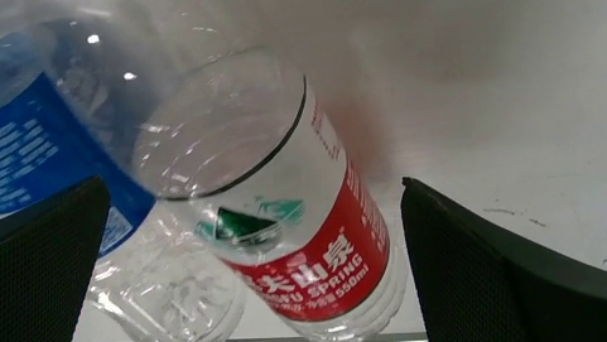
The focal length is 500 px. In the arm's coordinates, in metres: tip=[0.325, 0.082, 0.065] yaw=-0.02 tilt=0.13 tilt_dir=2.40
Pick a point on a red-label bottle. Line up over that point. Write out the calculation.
Red-label bottle: pixel (293, 244)
Going straight down, the gripper lands at: (253, 186)
Offset right in the image ≈ 0.013 m
Offset up in the image ≈ -0.023 m
Image right, in the arm's axes = (cos(yaw), sin(yaw)) = (cos(-0.02), sin(-0.02)) = (1.000, -0.020)
Image up, in the arm's axes = (-sin(yaw), cos(yaw)) = (0.020, 1.000)
Move = offset right × image right + offset up × image up = 0.013 × (1.000, -0.020) + (-0.023) × (0.020, 1.000) = (0.013, -0.023) m
Goal = tip + move = (0.325, 0.082) + (0.013, -0.023) = (0.338, 0.059) m
Distance to move = √(0.013² + (-0.023)²) = 0.026 m
Already lined up (within 0.02 m)? 0.026 ≥ 0.02, so no
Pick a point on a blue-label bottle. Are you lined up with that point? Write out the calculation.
Blue-label bottle: pixel (3, 130)
Going straight down, the gripper lands at: (253, 186)
Offset right in the image ≈ -0.072 m
Offset up in the image ≈ 0.017 m
Image right, in the arm's axes = (cos(yaw), sin(yaw)) = (cos(-0.02), sin(-0.02)) = (1.000, -0.020)
Image up, in the arm's axes = (-sin(yaw), cos(yaw)) = (0.020, 1.000)
Move = offset right × image right + offset up × image up = -0.072 × (1.000, -0.020) + 0.017 × (0.020, 1.000) = (-0.072, 0.018) m
Goal = tip + move = (0.325, 0.082) + (-0.072, 0.018) = (0.253, 0.100) m
Distance to move = √((-0.072)² + 0.018²) = 0.074 m
Lined up (within 0.02 m)? 0.074 ≥ 0.02, so no
